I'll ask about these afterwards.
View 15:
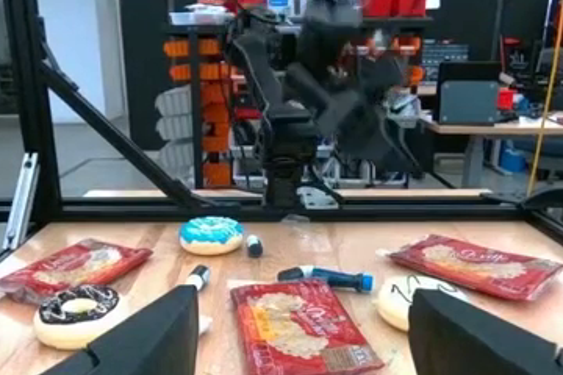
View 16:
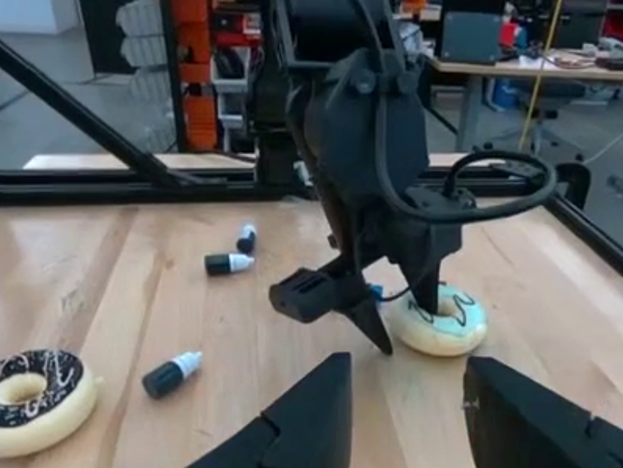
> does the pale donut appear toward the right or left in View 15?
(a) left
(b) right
a
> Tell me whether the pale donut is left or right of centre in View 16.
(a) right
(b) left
a
